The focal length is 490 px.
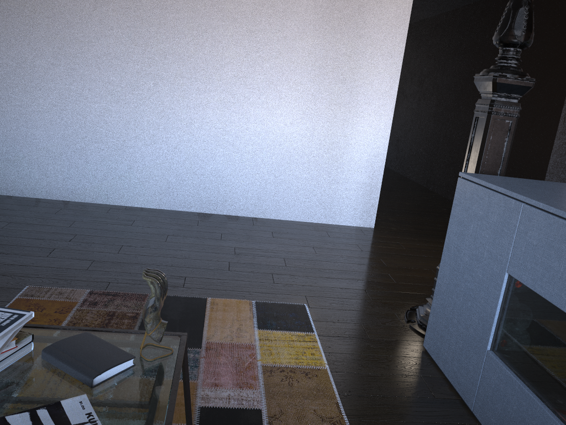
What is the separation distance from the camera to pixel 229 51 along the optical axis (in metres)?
3.88

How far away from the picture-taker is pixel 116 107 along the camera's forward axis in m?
3.90

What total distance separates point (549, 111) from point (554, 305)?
3.64 metres

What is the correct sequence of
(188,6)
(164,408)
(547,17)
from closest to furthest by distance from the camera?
1. (164,408)
2. (188,6)
3. (547,17)

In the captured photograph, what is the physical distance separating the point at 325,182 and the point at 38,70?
2.44m

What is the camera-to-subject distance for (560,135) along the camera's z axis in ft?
14.3

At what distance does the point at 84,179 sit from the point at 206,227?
3.72 ft

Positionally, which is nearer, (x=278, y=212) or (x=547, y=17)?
(x=278, y=212)

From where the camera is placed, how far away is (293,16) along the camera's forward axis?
3.86 metres

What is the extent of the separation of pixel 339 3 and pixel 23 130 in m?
2.69

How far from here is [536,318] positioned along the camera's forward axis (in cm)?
155

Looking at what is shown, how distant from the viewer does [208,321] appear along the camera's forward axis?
228cm

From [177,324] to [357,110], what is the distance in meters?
2.58

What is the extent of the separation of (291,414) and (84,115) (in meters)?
3.09

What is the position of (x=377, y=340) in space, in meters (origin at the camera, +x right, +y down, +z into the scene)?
(0.45, 0.59, 2.32)

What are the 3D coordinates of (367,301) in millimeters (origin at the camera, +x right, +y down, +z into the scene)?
(474, 484, 2754)

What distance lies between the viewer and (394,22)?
3.95 m

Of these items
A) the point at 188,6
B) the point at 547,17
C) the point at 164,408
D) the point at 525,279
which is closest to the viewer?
the point at 164,408

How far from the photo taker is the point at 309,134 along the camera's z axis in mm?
4115

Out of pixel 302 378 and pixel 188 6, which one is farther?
pixel 188 6

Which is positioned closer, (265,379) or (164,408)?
(164,408)

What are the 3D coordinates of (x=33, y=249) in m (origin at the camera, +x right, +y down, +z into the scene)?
(-1.48, 0.20, 2.91)

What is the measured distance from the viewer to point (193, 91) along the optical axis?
3.93 m
